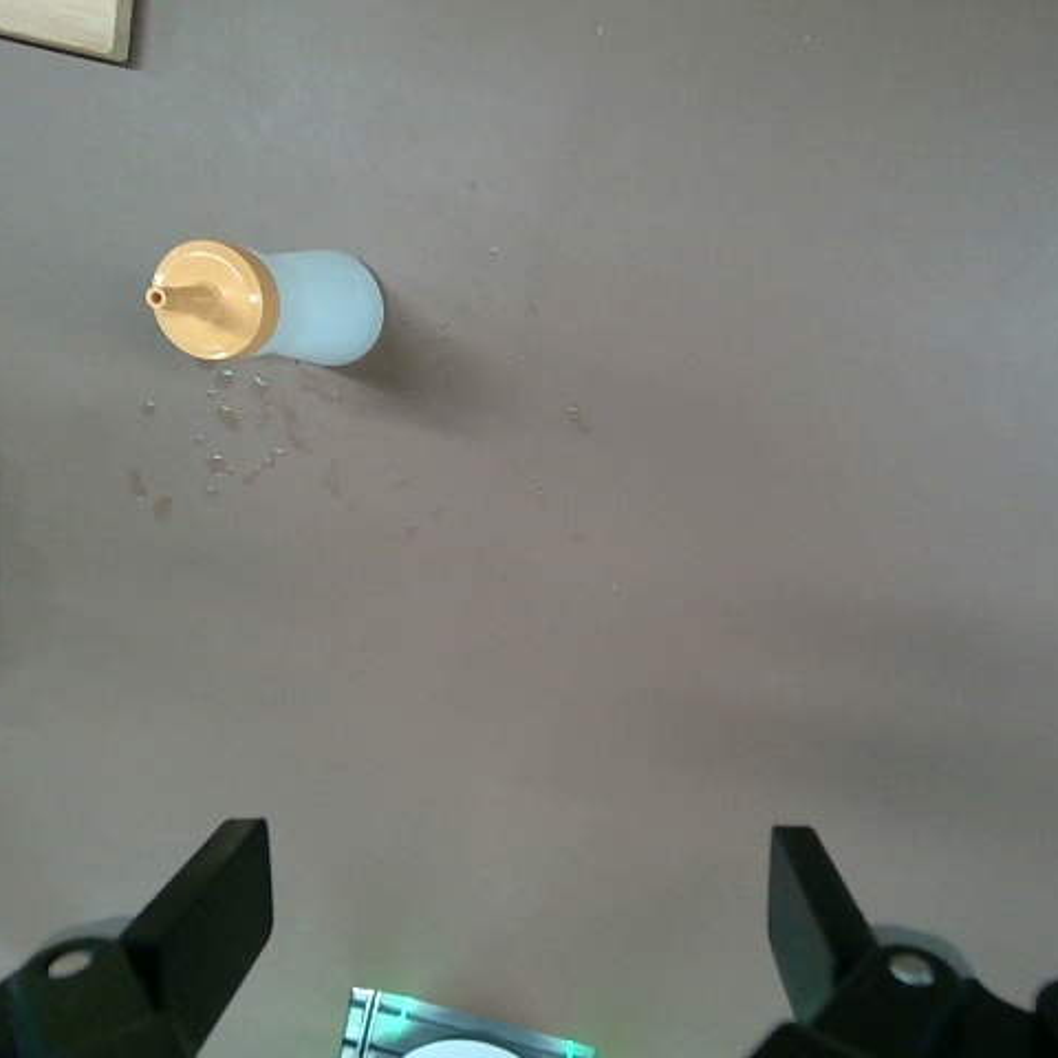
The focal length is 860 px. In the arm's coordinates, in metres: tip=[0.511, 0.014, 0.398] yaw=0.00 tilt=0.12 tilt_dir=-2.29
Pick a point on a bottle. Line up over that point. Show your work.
Bottle: at (228, 303)
Going straight down, the gripper lands at: (607, 499)
Error right in the picture ≈ -0.165 m
Error up in the picture ≈ 0.117 m
Picture right, in the arm's axes = (cos(yaw), sin(yaw)) = (cos(0.00), sin(0.00)) = (1.000, 0.000)
Picture up, in the arm's axes = (-sin(yaw), cos(yaw)) = (0.000, 1.000)
Move = error right · picture right + error up · picture up = -0.165 · (1.000, 0.000) + 0.117 · (0.000, 1.000) = (-0.165, 0.117) m
New position = tip + move = (0.511, 0.014) + (-0.165, 0.117) = (0.346, 0.131) m
Length of the move = √((-0.165)² + 0.117²) = 0.202 m
Lined up already (within 0.02 m)? 0.202 ≥ 0.02, so no
